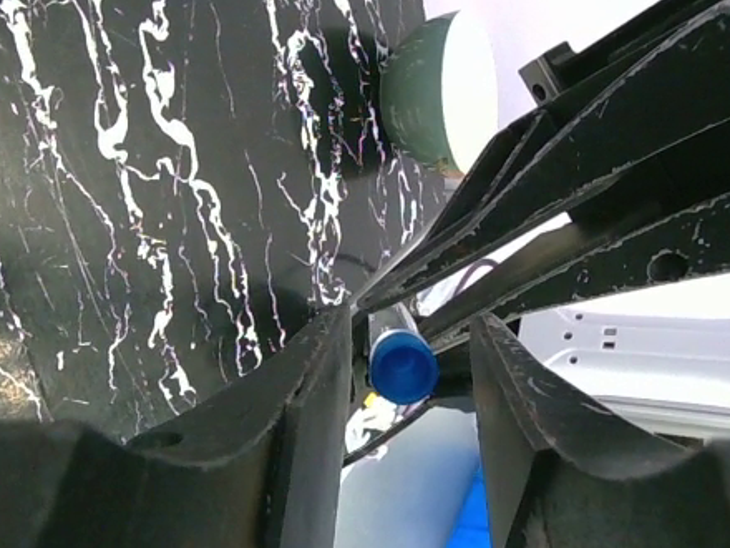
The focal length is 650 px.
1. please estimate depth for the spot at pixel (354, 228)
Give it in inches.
21.8 inches.
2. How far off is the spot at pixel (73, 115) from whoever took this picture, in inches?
12.2 inches.
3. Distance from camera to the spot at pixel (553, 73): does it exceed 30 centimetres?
No.
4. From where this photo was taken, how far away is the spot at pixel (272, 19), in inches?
17.3 inches.
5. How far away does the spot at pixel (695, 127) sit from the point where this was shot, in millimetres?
131 millimetres.
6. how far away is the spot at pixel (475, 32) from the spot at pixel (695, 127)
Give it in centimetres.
49.1 centimetres.
